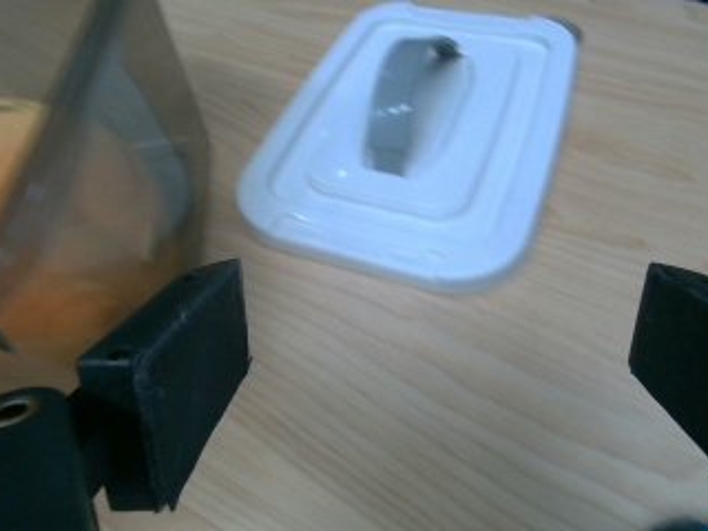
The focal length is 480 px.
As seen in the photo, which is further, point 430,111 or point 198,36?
point 198,36

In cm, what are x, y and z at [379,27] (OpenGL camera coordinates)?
(2.0, 18.2, -36.5)

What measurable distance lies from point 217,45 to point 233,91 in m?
0.068

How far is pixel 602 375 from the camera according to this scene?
0.668 feet

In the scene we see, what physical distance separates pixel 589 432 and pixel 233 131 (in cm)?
27.6

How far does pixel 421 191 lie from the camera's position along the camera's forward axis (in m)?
0.265

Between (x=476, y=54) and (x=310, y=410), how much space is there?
0.264m

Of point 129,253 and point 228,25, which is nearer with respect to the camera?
point 129,253

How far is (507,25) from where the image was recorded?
343mm

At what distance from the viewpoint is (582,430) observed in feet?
0.631

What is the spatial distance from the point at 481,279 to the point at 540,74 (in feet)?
0.551

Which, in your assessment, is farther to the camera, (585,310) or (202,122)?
(202,122)

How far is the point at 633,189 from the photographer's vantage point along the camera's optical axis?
0.846 feet

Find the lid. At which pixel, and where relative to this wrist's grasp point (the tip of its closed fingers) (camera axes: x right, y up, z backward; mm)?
(410,142), offset (17, 80, -176)

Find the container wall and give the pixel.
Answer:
(87, 167)

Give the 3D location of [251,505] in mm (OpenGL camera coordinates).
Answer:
(-41, -96, -196)

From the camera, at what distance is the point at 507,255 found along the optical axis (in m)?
0.233

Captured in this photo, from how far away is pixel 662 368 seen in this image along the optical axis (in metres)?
0.084

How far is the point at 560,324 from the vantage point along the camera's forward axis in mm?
219
